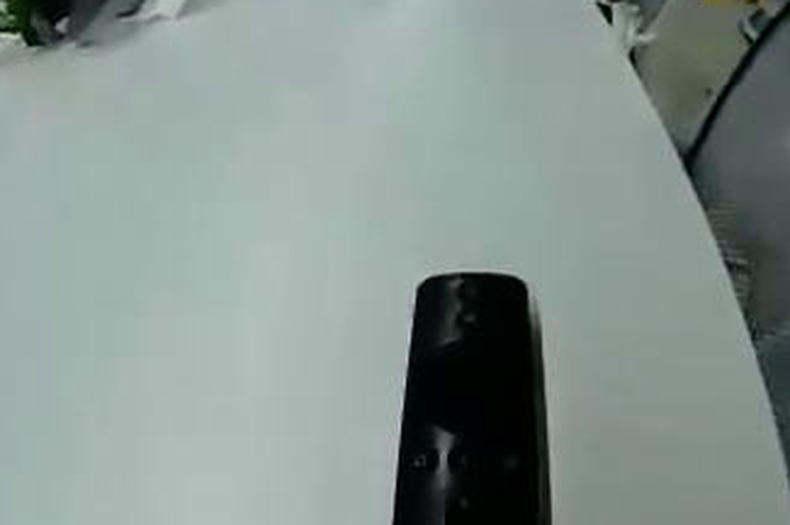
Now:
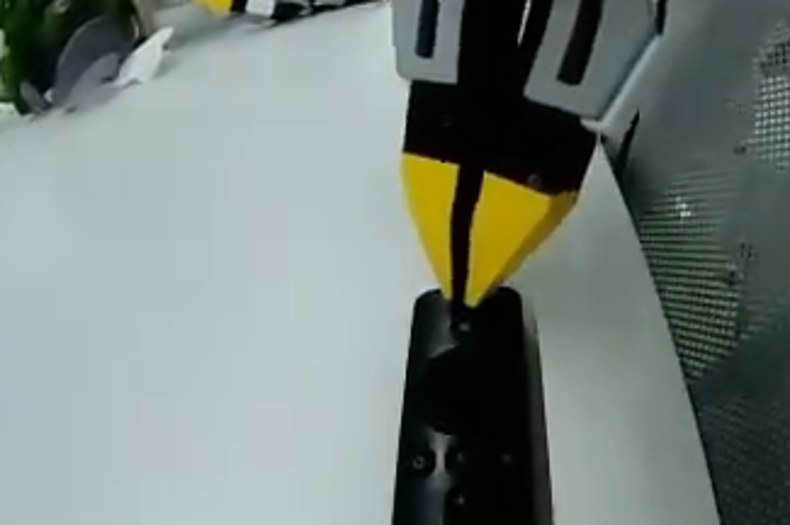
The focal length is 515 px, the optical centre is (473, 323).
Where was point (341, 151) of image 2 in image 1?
[411, 115]
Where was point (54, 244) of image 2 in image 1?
[79, 190]
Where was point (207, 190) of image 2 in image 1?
[263, 143]
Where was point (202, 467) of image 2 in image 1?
[300, 463]
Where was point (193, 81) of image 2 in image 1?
[220, 23]
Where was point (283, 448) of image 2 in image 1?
[395, 443]
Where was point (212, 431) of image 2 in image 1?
[308, 422]
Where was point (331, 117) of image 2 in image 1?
[393, 76]
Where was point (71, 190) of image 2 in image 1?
[95, 130]
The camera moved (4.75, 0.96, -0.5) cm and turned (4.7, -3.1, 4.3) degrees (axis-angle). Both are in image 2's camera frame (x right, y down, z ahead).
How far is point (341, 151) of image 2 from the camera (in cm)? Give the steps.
Same point in image 1: (411, 115)
Lens distortion: too large to triangulate
Depth ≈ 27.0 cm
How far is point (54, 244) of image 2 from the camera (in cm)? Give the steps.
Same point in image 1: (79, 190)
Lens distortion: too large to triangulate
Depth ≈ 22.8 cm
